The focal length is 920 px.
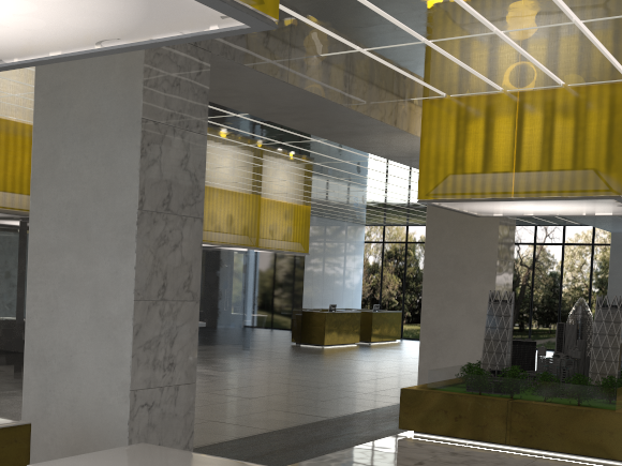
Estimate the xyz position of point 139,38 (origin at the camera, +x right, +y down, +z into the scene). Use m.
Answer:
(-1.08, -1.25, 5.90)

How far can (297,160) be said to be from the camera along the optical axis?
82.6 feet

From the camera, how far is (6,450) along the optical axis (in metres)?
8.15

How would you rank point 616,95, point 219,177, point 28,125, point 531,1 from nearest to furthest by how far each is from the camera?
1. point 531,1
2. point 616,95
3. point 28,125
4. point 219,177

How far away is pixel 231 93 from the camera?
1376 centimetres

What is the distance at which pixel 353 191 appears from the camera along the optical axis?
33193mm

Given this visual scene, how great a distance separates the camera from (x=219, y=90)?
1352 centimetres

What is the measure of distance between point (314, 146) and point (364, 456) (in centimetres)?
978

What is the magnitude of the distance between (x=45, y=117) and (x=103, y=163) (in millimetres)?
1082

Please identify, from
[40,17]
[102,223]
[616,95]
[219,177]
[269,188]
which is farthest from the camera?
[269,188]

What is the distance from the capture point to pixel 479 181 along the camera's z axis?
16.6 metres

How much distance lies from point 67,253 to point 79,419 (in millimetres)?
1940

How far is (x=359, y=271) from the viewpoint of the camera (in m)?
50.7

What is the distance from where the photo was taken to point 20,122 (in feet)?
62.6

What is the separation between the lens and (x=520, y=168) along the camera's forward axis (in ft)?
53.7

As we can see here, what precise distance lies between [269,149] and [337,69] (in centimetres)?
881

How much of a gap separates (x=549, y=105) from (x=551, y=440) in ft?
17.7

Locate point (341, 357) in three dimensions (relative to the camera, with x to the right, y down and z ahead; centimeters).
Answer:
(105, 459, 3500)

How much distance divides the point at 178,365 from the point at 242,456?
11.5 ft

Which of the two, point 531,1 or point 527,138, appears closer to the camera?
point 531,1

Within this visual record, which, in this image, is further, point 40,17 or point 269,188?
point 269,188

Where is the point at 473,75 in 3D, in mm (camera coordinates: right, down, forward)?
(2334, -2354, 15261)

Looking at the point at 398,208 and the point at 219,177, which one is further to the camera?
the point at 398,208
